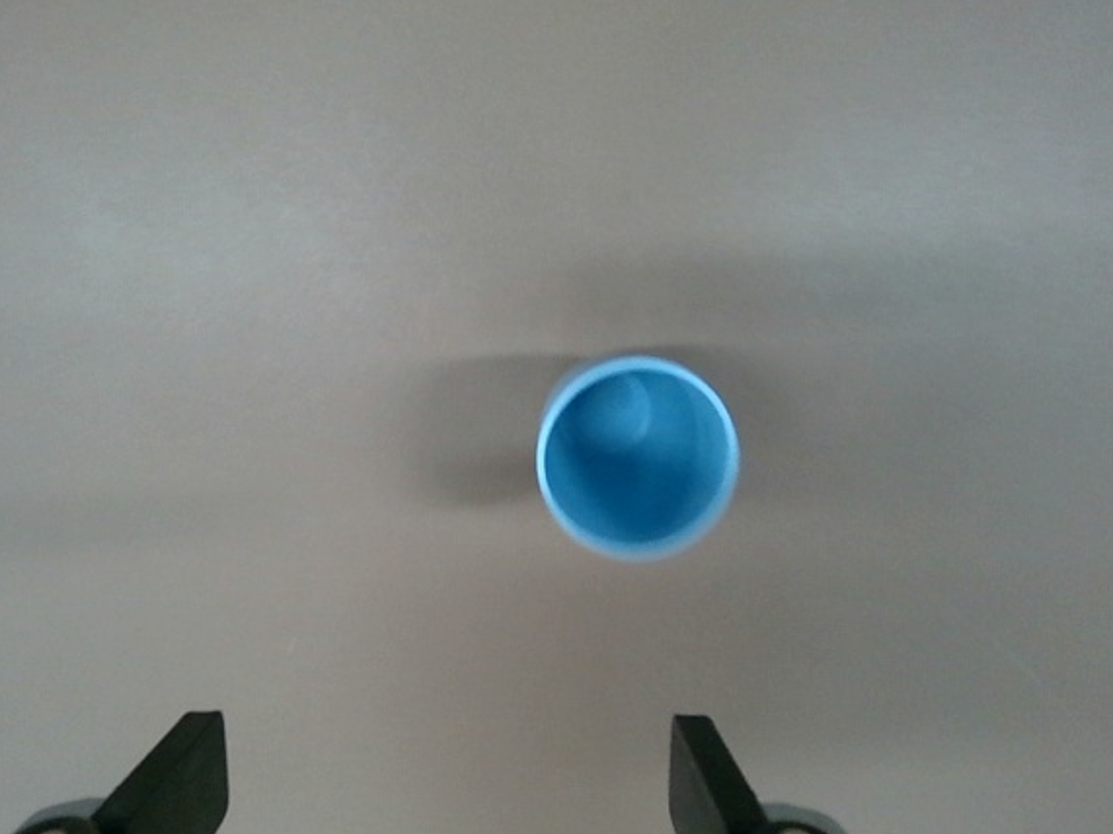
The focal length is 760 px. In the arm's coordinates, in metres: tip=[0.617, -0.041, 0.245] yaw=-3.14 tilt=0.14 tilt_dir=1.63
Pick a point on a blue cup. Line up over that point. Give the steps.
Blue cup: at (638, 451)
Spot straight below the gripper: (471, 486)
Gap right in the picture ≈ 0.087 m
Gap up in the picture ≈ 0.020 m
Picture right, in the arm's axes = (cos(yaw), sin(yaw)) = (cos(-3.14), sin(-3.14)) = (-1.000, -0.002)
Picture up, in the arm's axes = (-sin(yaw), cos(yaw)) = (0.002, -1.000)
Move = gap right × picture right + gap up × picture up = 0.087 × (-1.000, -0.002) + 0.020 × (0.002, -1.000) = (-0.087, -0.020) m
New position = tip + move = (0.617, -0.041) + (-0.087, -0.020) = (0.530, -0.061) m
Distance to move = √((-0.087)² + (-0.020)²) = 0.089 m
Lined up to begin with (within 0.02 m)? 0.089 ≥ 0.02, so no
